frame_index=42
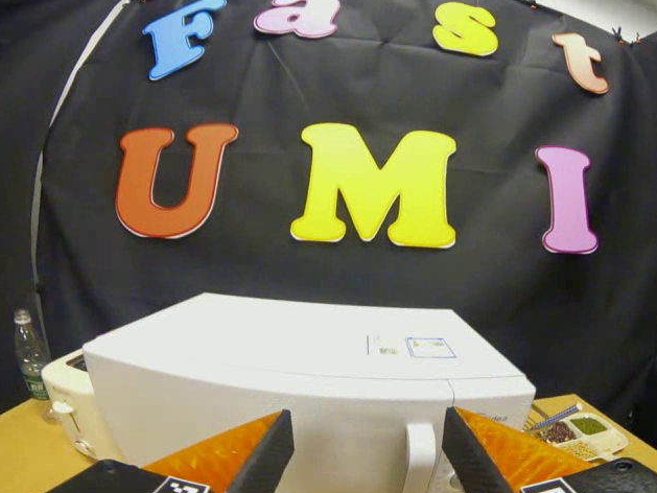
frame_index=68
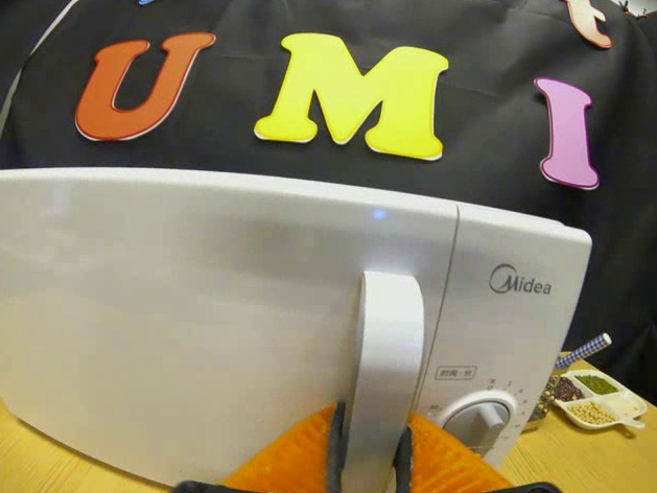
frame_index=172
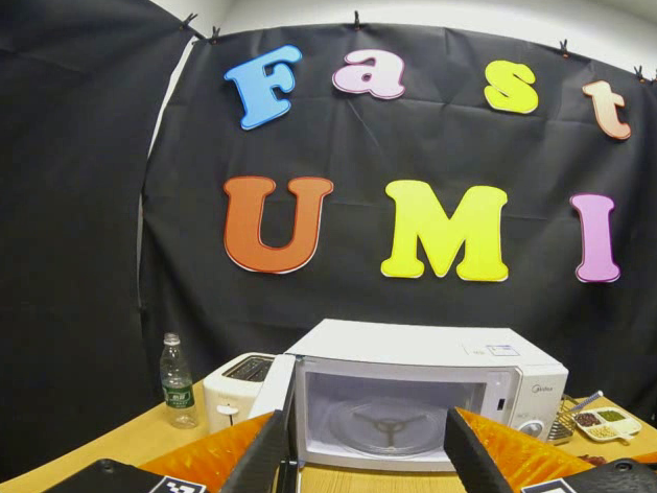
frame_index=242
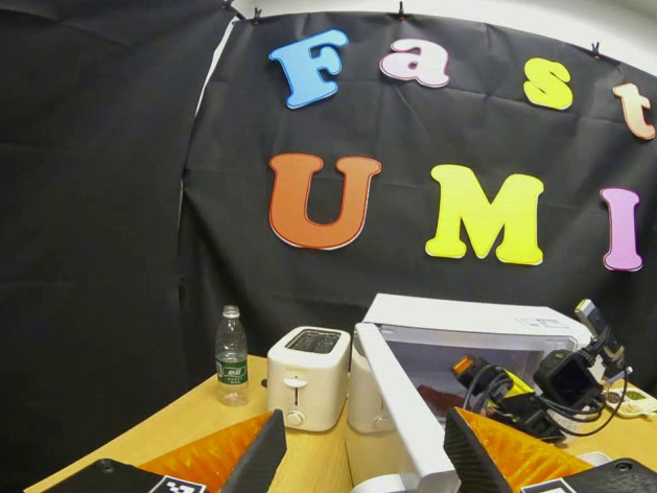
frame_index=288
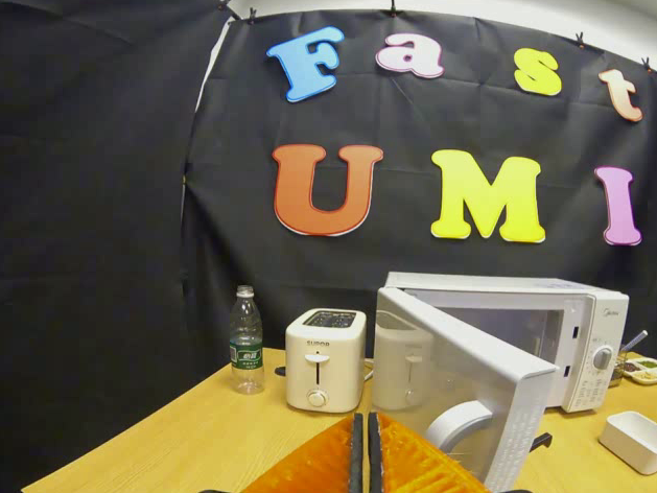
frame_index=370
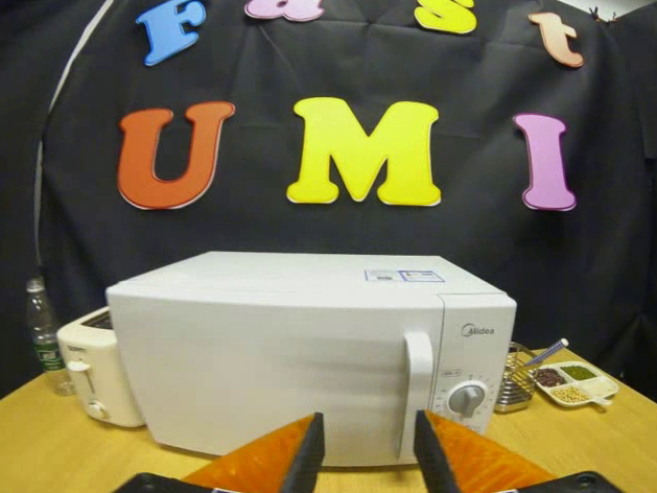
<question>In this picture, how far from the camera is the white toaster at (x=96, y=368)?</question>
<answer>313 millimetres</answer>
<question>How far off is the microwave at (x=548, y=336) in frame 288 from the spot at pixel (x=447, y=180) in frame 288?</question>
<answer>574 millimetres</answer>
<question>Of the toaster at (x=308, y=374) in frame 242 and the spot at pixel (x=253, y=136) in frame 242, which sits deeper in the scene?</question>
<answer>The spot at pixel (x=253, y=136) in frame 242</answer>
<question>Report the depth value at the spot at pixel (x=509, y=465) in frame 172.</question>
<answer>76 millimetres</answer>
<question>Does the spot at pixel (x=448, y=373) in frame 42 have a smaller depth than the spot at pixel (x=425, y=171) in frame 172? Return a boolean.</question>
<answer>True</answer>
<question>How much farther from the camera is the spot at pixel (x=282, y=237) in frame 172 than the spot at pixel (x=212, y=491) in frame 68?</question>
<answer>819 millimetres</answer>
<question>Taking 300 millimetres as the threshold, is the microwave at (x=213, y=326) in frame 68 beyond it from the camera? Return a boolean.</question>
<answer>False</answer>
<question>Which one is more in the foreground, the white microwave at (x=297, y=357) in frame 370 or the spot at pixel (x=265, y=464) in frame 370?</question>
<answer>The spot at pixel (x=265, y=464) in frame 370</answer>
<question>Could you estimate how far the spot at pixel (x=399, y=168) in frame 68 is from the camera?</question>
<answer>549 millimetres</answer>
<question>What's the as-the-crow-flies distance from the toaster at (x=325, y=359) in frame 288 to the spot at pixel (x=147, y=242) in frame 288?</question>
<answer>612 millimetres</answer>
